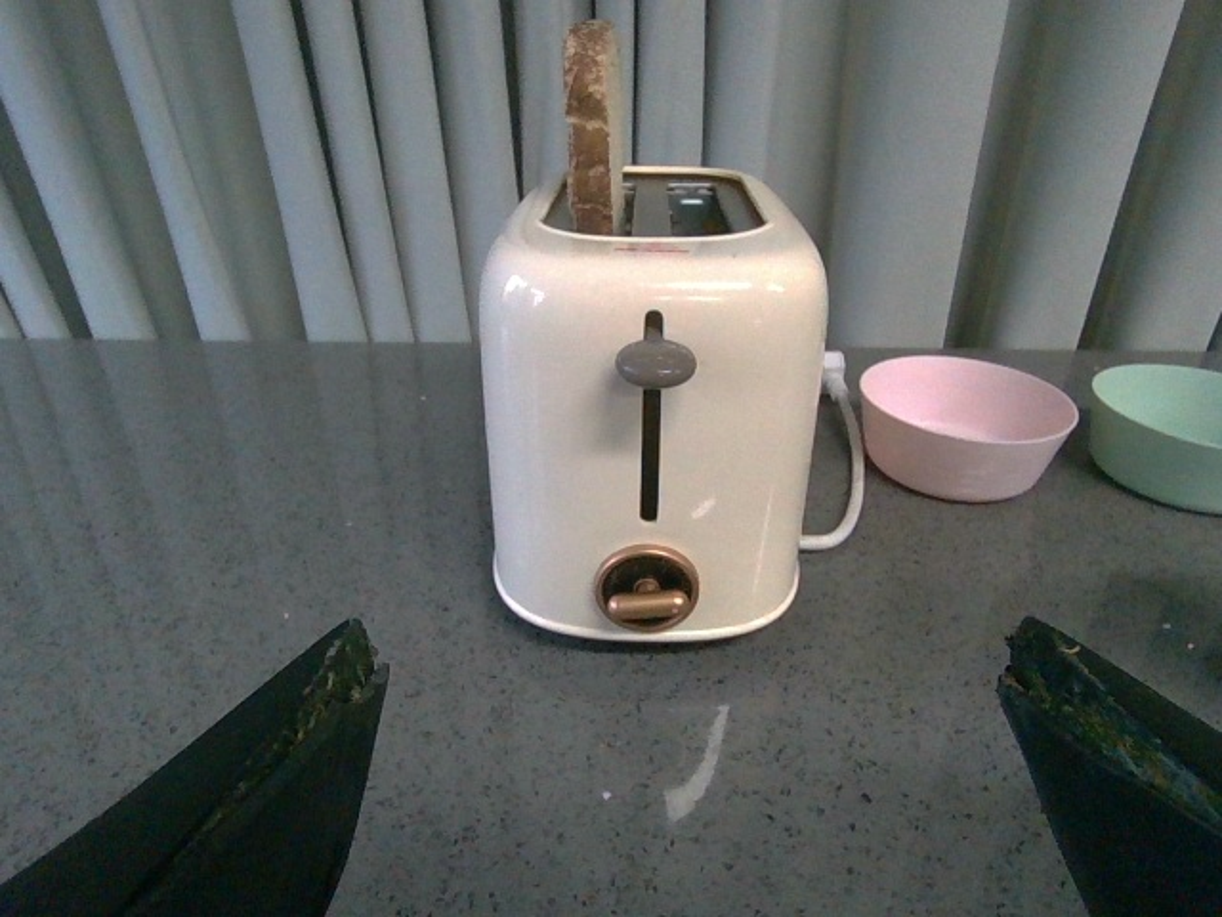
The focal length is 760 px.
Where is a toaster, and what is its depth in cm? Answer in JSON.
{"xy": [652, 354], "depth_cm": 22.4}
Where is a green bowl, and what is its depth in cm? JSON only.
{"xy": [1180, 469], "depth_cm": 39.7}
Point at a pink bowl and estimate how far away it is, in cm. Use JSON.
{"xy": [923, 434], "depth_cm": 39.5}
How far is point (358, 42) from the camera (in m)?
0.52
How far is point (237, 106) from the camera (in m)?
0.56
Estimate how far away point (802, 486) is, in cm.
28.7
